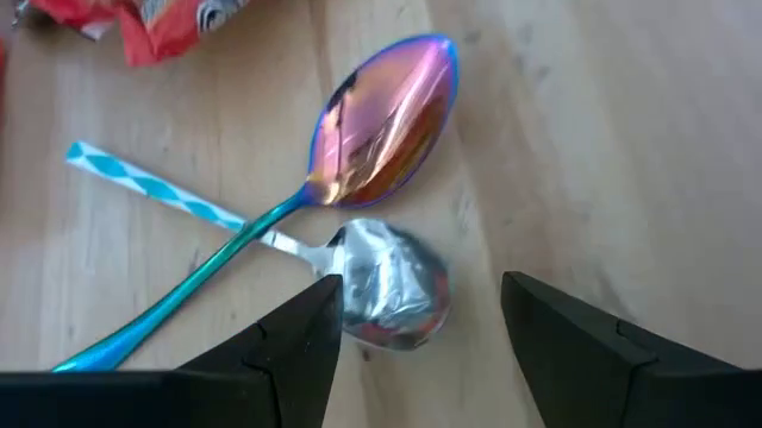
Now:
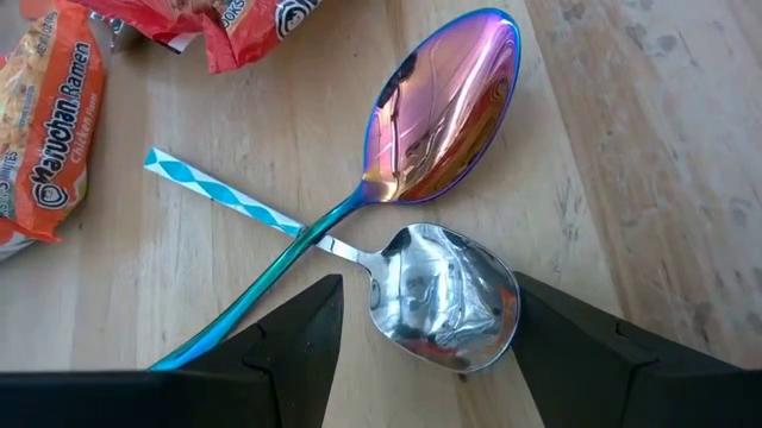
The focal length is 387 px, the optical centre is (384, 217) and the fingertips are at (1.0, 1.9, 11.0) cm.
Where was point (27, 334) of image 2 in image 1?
out of view
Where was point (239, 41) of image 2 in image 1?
[159, 36]
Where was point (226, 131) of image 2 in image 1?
[145, 122]
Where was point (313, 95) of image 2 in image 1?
[237, 93]
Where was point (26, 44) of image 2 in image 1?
out of view
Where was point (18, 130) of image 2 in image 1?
out of view
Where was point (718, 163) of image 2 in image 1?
[574, 173]
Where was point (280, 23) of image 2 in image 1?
[201, 22]
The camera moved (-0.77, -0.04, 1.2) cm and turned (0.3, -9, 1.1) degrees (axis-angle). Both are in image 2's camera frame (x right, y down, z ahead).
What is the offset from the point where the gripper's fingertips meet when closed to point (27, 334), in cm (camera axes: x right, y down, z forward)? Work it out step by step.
Same point in image 1: out of view, so can't triangulate
Estimated depth ≈ 20.5 cm
Right of the camera ≈ -19.1 cm
Down from the camera ≈ 6.3 cm
Offset = (right, down, depth) − fingertips = (-19.1, 6.3, 20.5) − (1.0, 1.9, 11.0) = (-20.1, 4.4, 9.5) cm
Would the fingertips close on that exact spot? no
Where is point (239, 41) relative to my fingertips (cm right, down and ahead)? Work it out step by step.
Same point in image 1: (159, 36)
Lens distortion: small
With the camera's turn undone = (159, 36) rotated by (-0.3, 9, -1.1) degrees = (231, 55)
Shift in y = 55 − 41 = 14 px
Pixels from centre = 55 − 217 = -162 px
Depth = (focal length × move down − pixels from centre × move ahead) ÷ shift = (387 × (-0.04) − (-162) × 1.2) ÷ 14 = (-15.48 − (-194.4)) ÷ 14 = 178.92 ÷ 14 = 12.8 cm
Right of the camera = (x − centre x) × depth ÷ focal length = (239 − 384) × 12.8 ÷ 387 = -4.8 cm
Down from the camera = (y − centre y) × depth ÷ focal length = (41 − 217) × 12.8 ÷ 387 = -5.8 cm
Offset = (right, down, depth) − fingertips = (-4.8, -5.8, 12.8) − (1.0, 1.9, 11.0) = (-5.8, -7.7, 1.8) cm
Would the fingertips close on that exact spot? no
